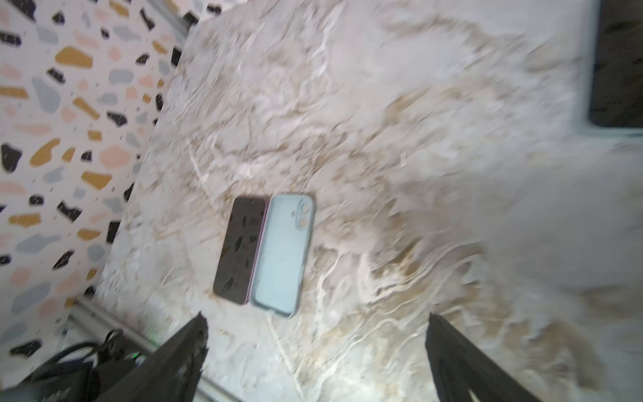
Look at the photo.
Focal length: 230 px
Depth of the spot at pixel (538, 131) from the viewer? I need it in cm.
22.6 cm
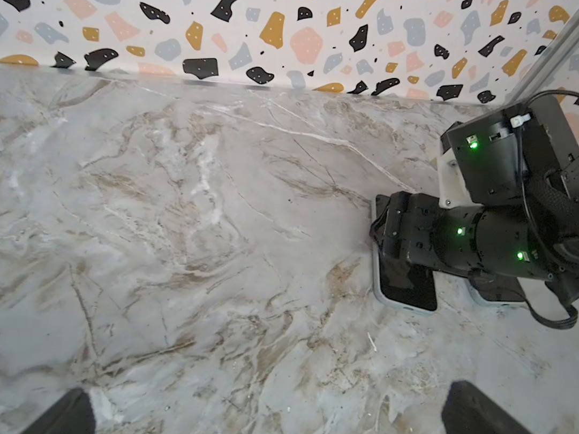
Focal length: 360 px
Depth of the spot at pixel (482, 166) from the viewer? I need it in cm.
27.4 cm
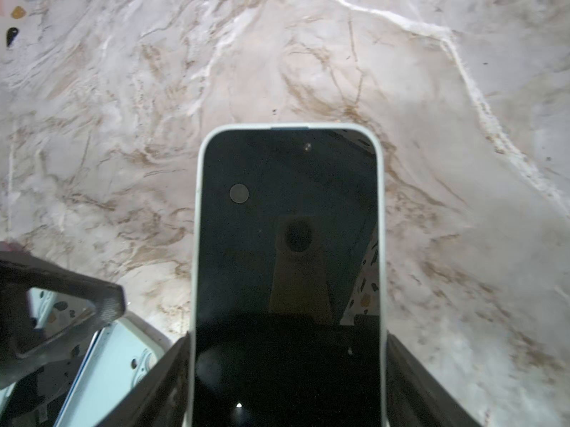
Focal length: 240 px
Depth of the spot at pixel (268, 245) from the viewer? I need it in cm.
9.6 cm
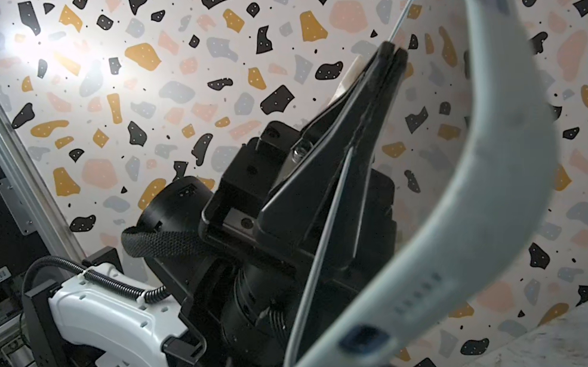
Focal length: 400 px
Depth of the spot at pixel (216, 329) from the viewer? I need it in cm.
26.7 cm
